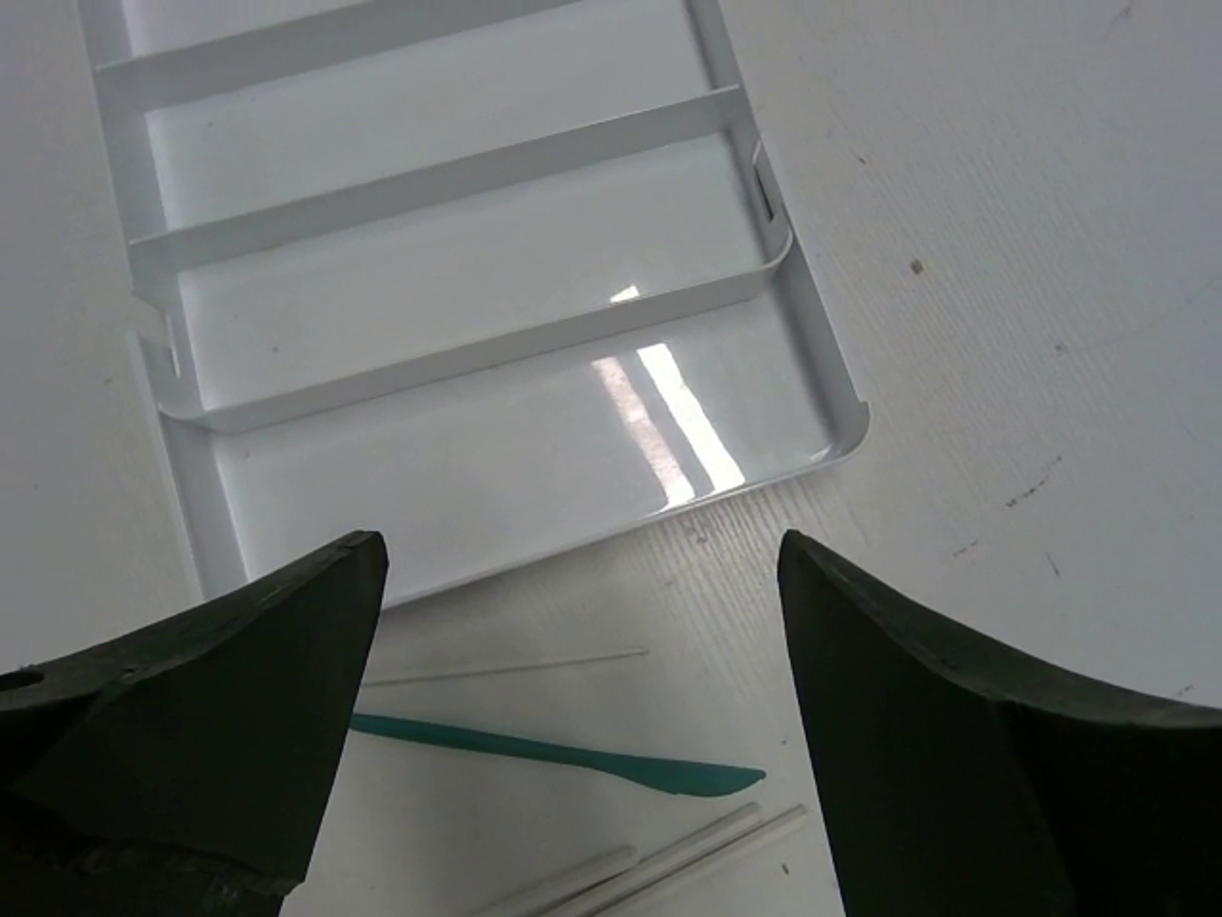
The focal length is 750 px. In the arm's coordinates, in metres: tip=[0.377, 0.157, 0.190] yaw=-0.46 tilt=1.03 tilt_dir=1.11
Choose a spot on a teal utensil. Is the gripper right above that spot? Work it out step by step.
Teal utensil: at (684, 778)
Where the gripper would land: (592, 565)
Offset right in the image ≈ 0.040 m
Offset up in the image ≈ -0.088 m
Image right, in the arm's axes = (cos(yaw), sin(yaw)) = (cos(-0.46), sin(-0.46)) = (0.896, -0.444)
Image up, in the arm's axes = (-sin(yaw), cos(yaw)) = (0.444, 0.896)
Move = offset right × image right + offset up × image up = 0.040 × (0.896, -0.444) + (-0.088) × (0.444, 0.896) = (-0.003, -0.097) m
Goal = tip + move = (0.377, 0.157) + (-0.003, -0.097) = (0.374, 0.060) m
Distance to move = √((-0.003)² + (-0.097)²) = 0.097 m
Lined up (within 0.02 m)? 0.097 ≥ 0.02, so no
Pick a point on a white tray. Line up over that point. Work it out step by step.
White tray: at (468, 256)
Where the gripper would land: (592, 565)
Offset right in the image ≈ -0.058 m
Offset up in the image ≈ 0.137 m
Image right, in the arm's axes = (cos(yaw), sin(yaw)) = (cos(-0.46), sin(-0.46)) = (0.896, -0.444)
Image up, in the arm's axes = (-sin(yaw), cos(yaw)) = (0.444, 0.896)
Move = offset right × image right + offset up × image up = -0.058 × (0.896, -0.444) + 0.137 × (0.444, 0.896) = (0.009, 0.149) m
Goal = tip + move = (0.377, 0.157) + (0.009, 0.149) = (0.386, 0.306) m
Distance to move = √(0.009² + 0.149²) = 0.149 m
Lined up before moving (within 0.02 m)? 0.149 ≥ 0.02, so no
